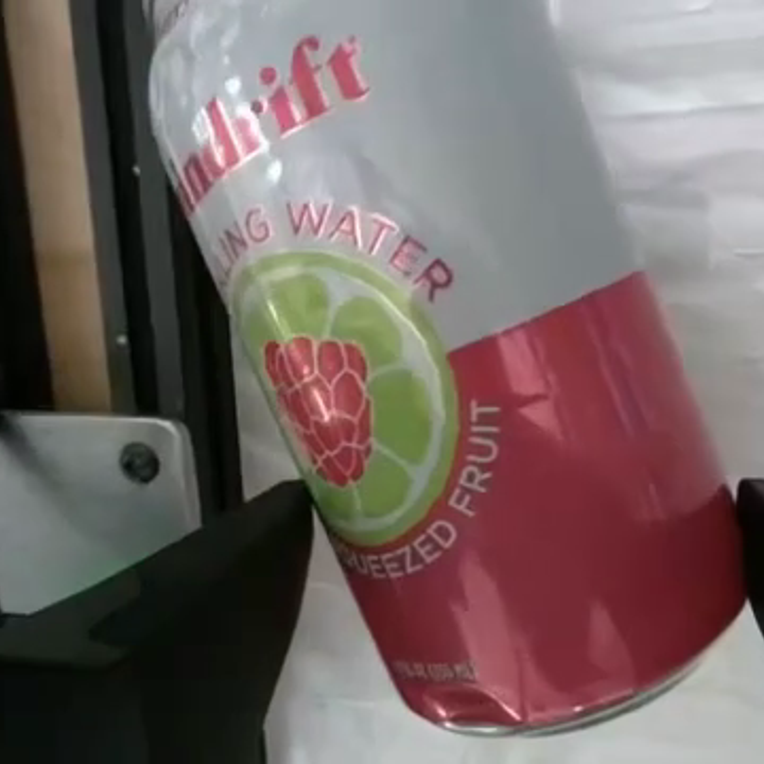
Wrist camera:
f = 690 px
the black frame rail located at (149, 253) depth value: 0.151 meters
left-right and up-down from the tool axis to the black frame rail located at (149, 253): left by 0.077 meters and up by 0.032 meters
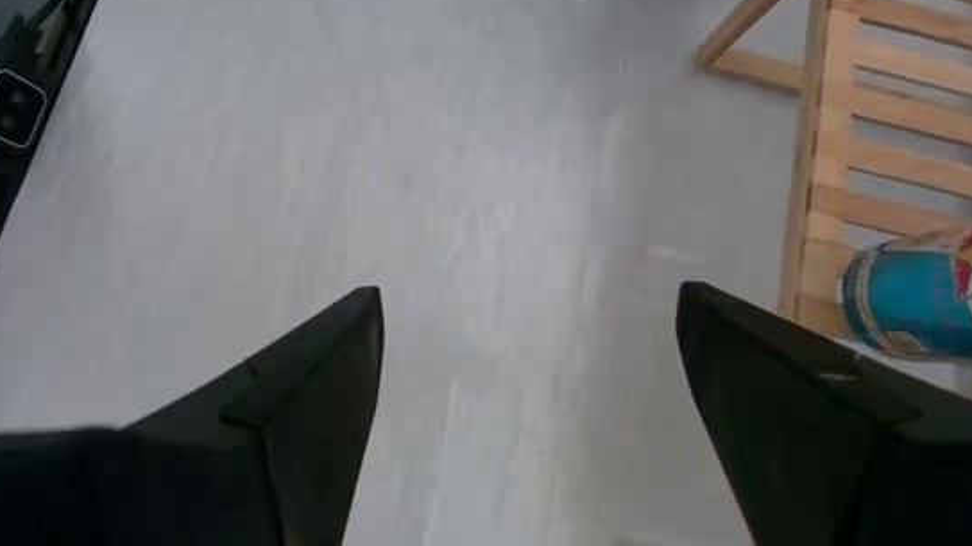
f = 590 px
the blue can located at (962, 305) depth value: 0.196 meters
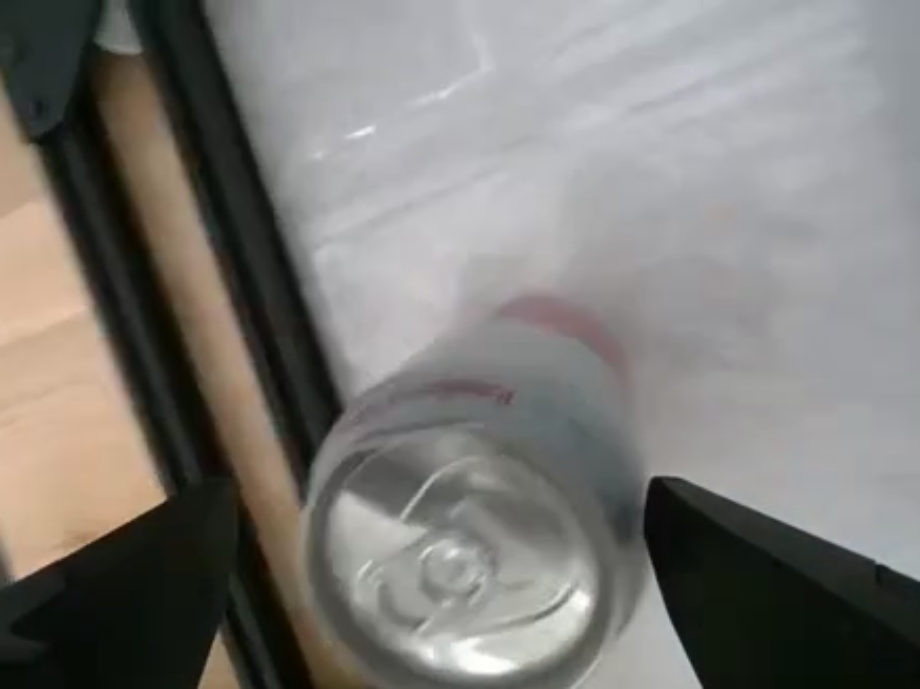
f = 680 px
the black frame rail located at (266, 287) depth value: 0.238 meters
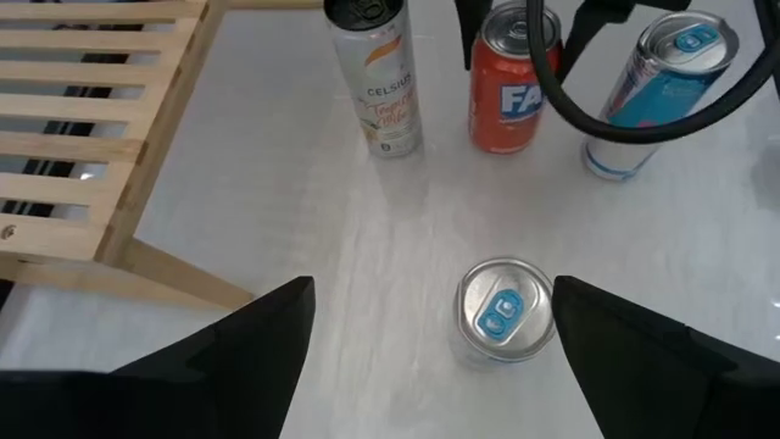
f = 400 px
the orange can located at (513, 92) depth value: 0.283 meters
